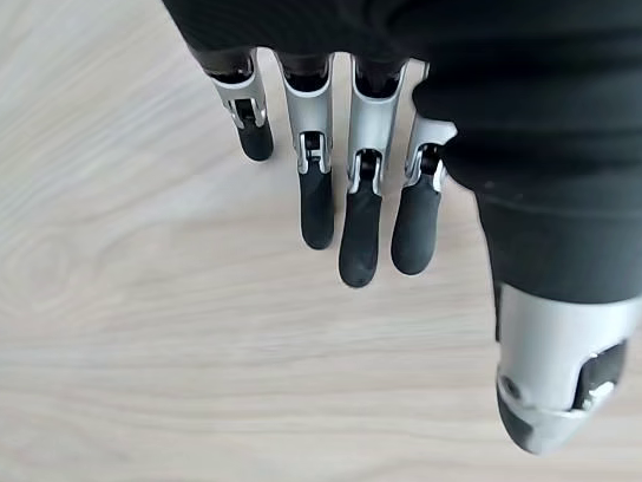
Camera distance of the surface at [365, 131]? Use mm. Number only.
148
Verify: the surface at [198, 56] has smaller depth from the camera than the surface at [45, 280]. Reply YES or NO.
YES
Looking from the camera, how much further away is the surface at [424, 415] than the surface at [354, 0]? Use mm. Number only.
125
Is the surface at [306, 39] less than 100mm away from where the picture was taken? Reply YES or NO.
YES
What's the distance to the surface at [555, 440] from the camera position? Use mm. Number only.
85
